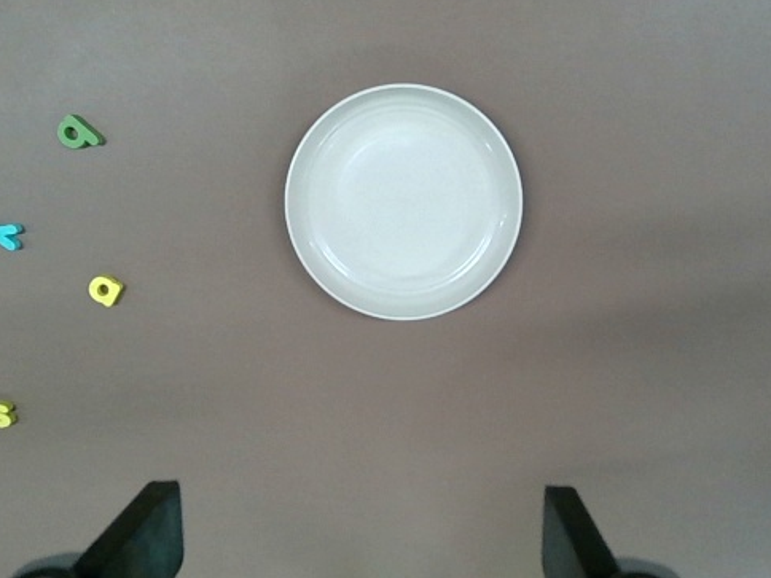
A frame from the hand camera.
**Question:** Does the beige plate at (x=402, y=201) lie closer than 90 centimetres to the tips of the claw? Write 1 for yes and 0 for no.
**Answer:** 1

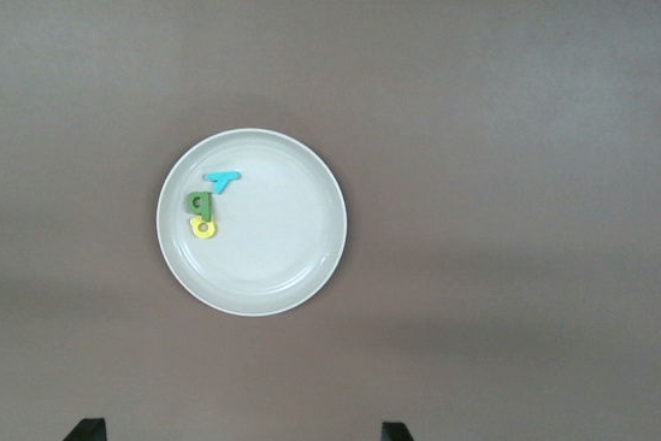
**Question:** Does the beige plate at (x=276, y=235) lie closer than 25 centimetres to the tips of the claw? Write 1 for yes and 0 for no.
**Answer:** 0

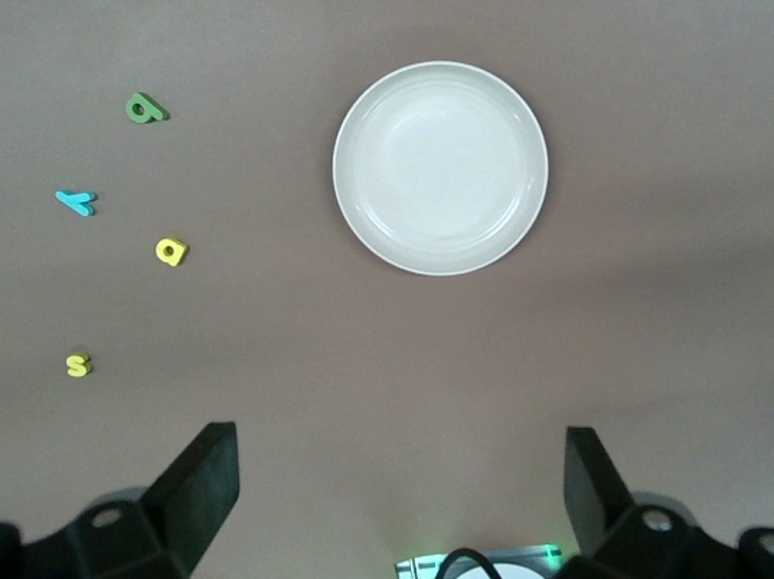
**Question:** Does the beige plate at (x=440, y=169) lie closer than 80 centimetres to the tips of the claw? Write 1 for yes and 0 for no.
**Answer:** 1

